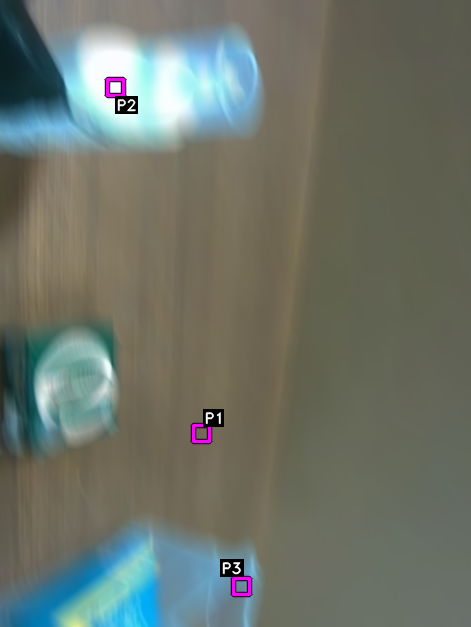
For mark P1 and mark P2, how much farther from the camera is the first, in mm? around 276 millimeters
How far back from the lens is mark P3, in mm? around 383 millimeters
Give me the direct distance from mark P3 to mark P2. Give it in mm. around 345 millimeters
